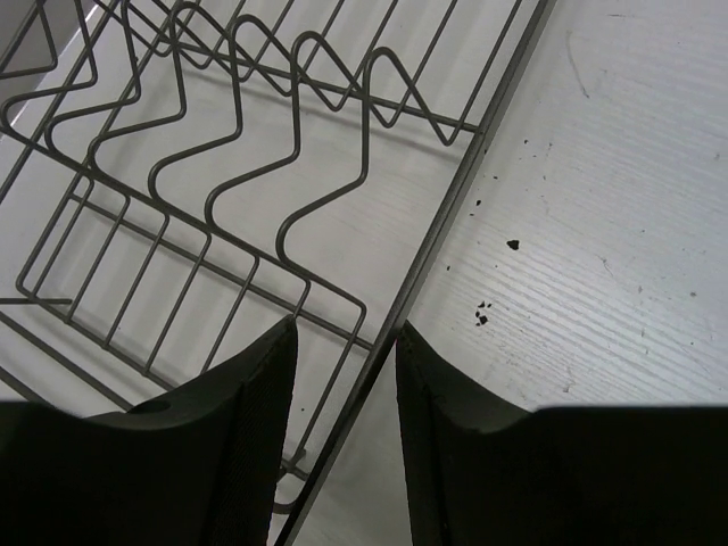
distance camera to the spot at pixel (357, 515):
0.201 m.
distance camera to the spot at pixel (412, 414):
0.095 m.
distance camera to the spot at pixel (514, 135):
0.223 m.
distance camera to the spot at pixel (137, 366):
0.243 m.
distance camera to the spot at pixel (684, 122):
0.204 m.
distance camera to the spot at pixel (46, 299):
0.267 m.
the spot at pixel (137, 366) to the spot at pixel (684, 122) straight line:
0.301 m.
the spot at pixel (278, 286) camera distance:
0.235 m.
